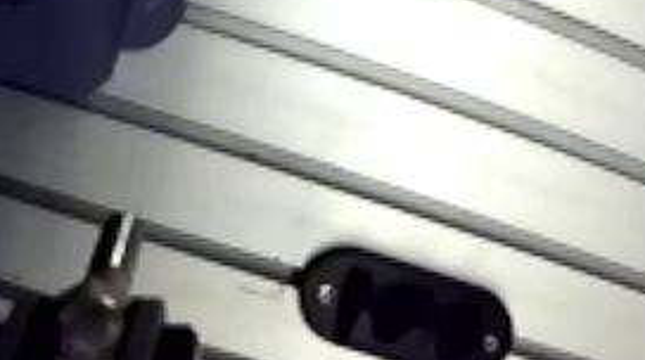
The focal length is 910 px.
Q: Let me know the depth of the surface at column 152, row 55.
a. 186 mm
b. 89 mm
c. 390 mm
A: c
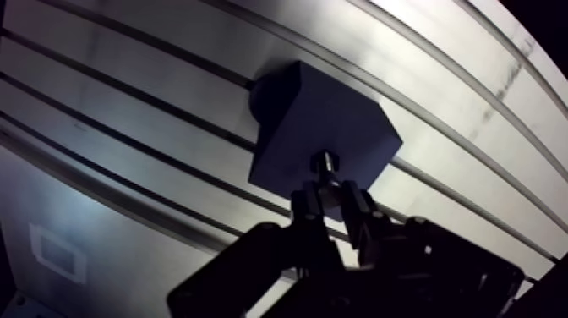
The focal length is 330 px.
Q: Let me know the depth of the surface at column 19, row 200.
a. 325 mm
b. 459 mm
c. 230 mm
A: a
